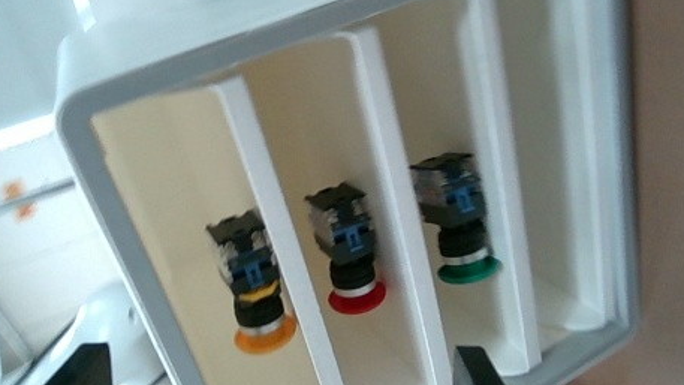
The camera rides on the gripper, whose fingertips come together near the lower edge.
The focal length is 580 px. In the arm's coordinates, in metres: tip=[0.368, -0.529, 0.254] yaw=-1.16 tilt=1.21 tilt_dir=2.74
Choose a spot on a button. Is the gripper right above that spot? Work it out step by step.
Button: pixel (249, 295)
Where the gripper would land: right of the image
Error right in the image: about -0.106 m
Error up in the image: about -0.125 m
Image right, in the arm's axes = (cos(yaw), sin(yaw)) = (cos(-1.16), sin(-1.16)) = (0.399, -0.917)
Image up, in the arm's axes = (-sin(yaw), cos(yaw)) = (0.917, 0.399)
Move = error right * image right + error up * image up = -0.106 * (0.399, -0.917) + (-0.125) * (0.917, 0.399) = (-0.157, 0.047) m
Goal = tip + move = (0.368, -0.529) + (-0.157, 0.047) = (0.211, -0.482) m
Length of the move = sqrt((-0.157)^2 + 0.047^2) = 0.164 m
Lined up (within 0.02 m)? 0.164 >= 0.02, so no
